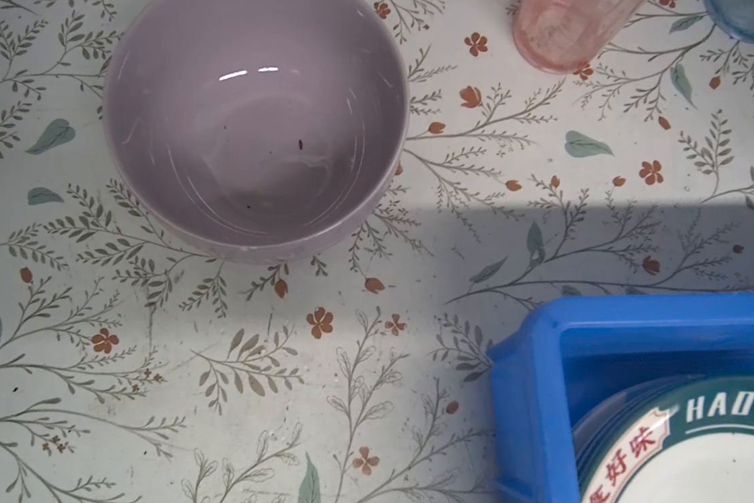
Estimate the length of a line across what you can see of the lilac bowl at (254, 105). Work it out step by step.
Real span ≈ 16.2 cm
Edge pixels: (139, 15), (378, 203)
Span in pixels = √((378 - 139)² + (203 - 15)²) = 304 px
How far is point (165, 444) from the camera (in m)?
0.258
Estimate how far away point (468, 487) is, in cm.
25.5
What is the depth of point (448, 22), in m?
0.321
